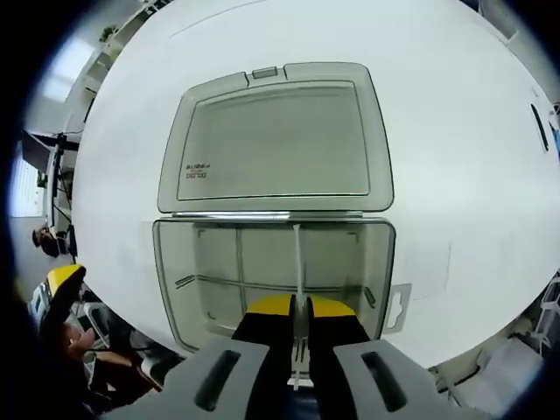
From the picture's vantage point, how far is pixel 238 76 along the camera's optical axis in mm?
118

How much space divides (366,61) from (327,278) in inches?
8.40

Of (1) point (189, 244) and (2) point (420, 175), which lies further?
(1) point (189, 244)

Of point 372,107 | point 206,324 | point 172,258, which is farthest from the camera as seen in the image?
point 206,324

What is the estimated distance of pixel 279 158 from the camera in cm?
12.3

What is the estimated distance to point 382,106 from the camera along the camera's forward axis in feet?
0.430

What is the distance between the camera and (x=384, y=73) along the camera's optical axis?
0.424 feet

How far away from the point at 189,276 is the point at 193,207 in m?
0.070

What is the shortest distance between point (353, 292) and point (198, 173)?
0.155 m

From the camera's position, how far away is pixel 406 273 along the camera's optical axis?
0.129 metres

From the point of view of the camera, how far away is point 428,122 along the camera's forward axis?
124mm

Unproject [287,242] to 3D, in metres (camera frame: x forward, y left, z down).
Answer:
(0.142, 0.006, 0.024)

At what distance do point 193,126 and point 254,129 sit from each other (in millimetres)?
59

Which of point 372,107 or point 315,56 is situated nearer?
point 372,107

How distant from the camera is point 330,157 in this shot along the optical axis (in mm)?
117

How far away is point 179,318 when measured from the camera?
119 mm

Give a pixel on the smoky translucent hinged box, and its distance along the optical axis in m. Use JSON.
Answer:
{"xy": [171, 262], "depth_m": 0.122}

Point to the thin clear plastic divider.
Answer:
(297, 262)

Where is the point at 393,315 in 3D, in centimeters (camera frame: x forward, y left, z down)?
(13.0, -8.9, 9.3)
